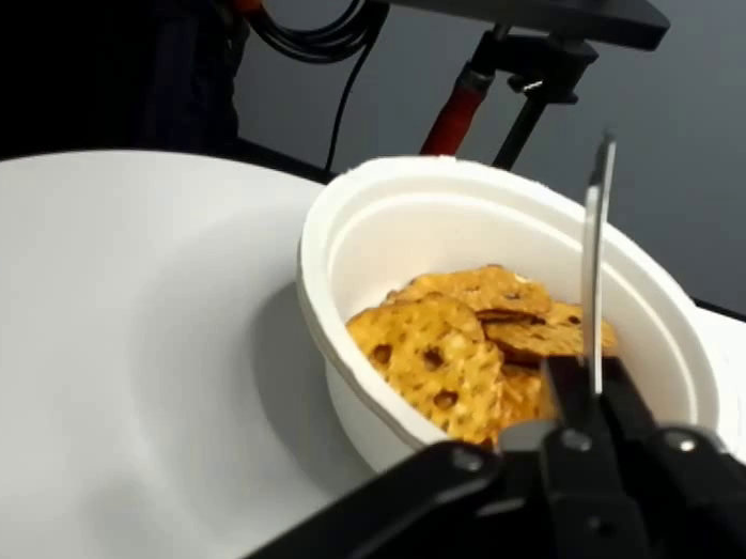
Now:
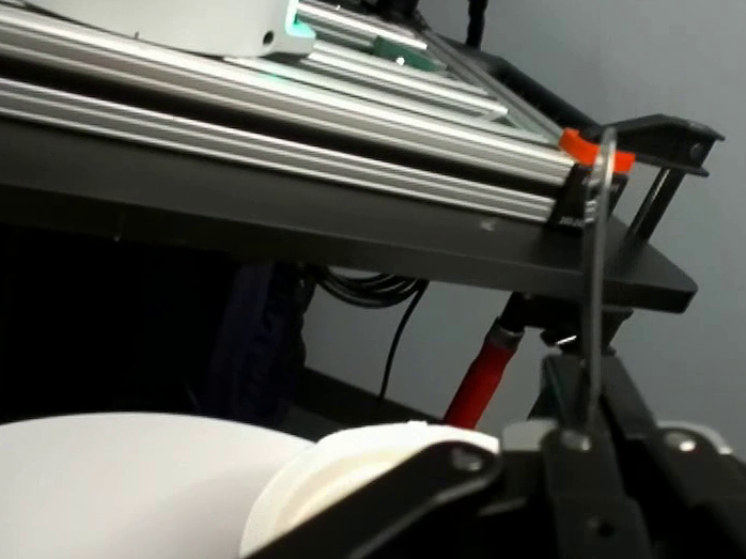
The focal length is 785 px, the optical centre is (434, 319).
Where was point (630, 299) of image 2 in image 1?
[602, 34]
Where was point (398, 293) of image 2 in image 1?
[345, 47]
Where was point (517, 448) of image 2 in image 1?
on the gripper
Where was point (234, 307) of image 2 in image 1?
[162, 71]
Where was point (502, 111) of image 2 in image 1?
out of view
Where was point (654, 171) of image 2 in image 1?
out of view
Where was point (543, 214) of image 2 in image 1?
out of view
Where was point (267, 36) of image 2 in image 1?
out of view
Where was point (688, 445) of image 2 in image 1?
on the gripper
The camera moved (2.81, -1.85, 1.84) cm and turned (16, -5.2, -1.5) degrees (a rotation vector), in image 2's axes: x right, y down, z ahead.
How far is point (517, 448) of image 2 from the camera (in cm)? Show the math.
Match in image 1: it moves with the camera, so can't triangulate
Depth ≈ 13.6 cm
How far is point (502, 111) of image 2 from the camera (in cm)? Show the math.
Match in image 1: out of view, so can't triangulate
Depth ≈ 46.5 cm
